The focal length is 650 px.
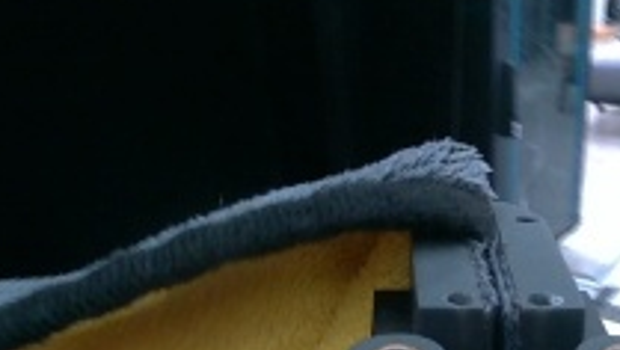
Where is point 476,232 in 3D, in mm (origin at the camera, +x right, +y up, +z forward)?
(27, -9, 101)

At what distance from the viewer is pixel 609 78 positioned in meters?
3.090

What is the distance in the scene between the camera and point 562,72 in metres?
2.020

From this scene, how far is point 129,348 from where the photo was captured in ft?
0.427

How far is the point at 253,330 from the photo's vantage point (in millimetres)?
136

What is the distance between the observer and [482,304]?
7.9cm

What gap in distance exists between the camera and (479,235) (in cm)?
10.1

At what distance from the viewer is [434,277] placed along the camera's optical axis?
0.282 feet

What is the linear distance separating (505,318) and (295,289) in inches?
2.51

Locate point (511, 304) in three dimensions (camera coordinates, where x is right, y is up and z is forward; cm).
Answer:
(2.6, -1.7, 8.0)

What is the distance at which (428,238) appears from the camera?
101 mm

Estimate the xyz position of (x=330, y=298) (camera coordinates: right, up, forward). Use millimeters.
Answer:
(5, -26, 138)

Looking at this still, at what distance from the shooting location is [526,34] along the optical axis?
6.200 feet
